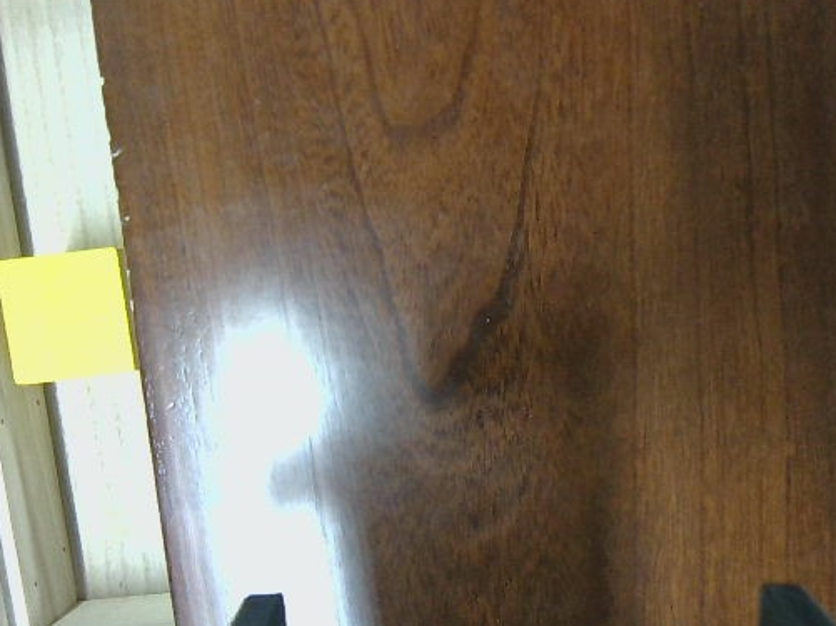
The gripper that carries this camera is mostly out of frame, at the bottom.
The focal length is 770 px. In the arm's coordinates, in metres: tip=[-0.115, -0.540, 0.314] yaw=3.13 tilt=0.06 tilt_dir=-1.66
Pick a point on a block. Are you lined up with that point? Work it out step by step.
Block: pixel (64, 299)
Where the gripper would land: (493, 476)
Offset right in the picture ≈ -0.167 m
Offset up in the picture ≈ 0.065 m
Picture right, in the arm's axes = (cos(yaw), sin(yaw)) = (cos(3.13), sin(3.13)) = (-1.000, 0.012)
Picture up, in the arm's axes = (-sin(yaw), cos(yaw)) = (-0.012, -1.000)
Move = offset right · picture right + offset up · picture up = -0.167 · (-1.000, 0.012) + 0.065 · (-0.012, -1.000) = (0.166, -0.067) m
New position = tip + move = (-0.115, -0.540) + (0.166, -0.067) = (0.051, -0.607) m
Distance to move = √(0.166² + (-0.067)²) = 0.179 m
Lined up (within 0.02 m)? 0.179 ≥ 0.02, so no
